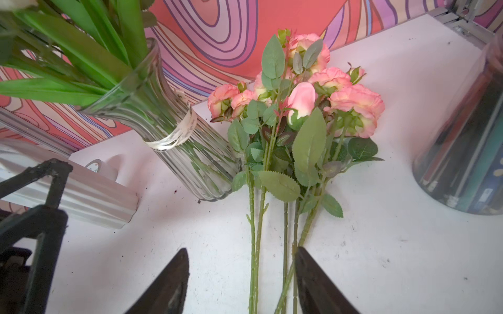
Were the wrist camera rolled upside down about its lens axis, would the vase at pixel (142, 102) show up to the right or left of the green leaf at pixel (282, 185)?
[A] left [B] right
[B] right
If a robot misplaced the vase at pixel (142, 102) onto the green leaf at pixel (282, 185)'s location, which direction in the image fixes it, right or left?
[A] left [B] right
[A] left
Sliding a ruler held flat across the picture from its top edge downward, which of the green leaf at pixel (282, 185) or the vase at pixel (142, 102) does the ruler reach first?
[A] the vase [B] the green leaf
[A] the vase
